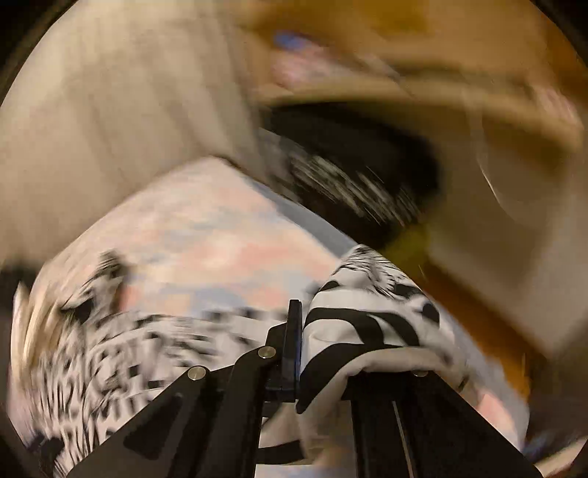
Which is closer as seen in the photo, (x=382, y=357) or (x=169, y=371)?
(x=382, y=357)

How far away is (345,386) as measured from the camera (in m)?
0.07

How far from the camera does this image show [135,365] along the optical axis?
25.0 centimetres

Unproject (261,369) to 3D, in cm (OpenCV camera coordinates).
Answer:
(-1.3, 4.2, 7.1)

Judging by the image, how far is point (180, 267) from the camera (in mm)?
417

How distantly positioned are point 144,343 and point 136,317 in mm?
78

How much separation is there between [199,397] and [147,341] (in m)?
0.33

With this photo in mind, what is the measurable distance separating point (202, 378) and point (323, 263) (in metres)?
0.29

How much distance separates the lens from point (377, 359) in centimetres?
6.7

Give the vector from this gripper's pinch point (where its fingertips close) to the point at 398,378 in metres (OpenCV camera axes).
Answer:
(0.033, 0.008, -0.066)

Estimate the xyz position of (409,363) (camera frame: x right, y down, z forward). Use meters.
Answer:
(0.039, 0.040, 0.065)

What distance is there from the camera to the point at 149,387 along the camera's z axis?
0.22 m

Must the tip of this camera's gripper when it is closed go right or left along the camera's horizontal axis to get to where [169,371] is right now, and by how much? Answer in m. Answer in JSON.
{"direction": "left", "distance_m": 0.175}

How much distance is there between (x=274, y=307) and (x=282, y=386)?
24.3 cm

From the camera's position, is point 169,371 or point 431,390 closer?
point 431,390

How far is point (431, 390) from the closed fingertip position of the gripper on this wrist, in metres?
0.09

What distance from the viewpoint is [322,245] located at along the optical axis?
0.38m

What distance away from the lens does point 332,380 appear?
0.215 feet

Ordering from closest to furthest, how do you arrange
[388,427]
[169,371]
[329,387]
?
[388,427] < [329,387] < [169,371]

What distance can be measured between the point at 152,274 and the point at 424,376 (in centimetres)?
51.2

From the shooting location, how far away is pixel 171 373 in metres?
0.23

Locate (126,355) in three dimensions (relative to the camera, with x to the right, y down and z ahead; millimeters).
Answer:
(-288, 177, 266)

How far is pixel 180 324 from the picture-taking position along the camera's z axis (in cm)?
30.5

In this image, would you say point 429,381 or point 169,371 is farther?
point 169,371

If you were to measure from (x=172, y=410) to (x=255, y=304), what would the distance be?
272mm

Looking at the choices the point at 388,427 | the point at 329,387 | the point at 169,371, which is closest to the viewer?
the point at 388,427
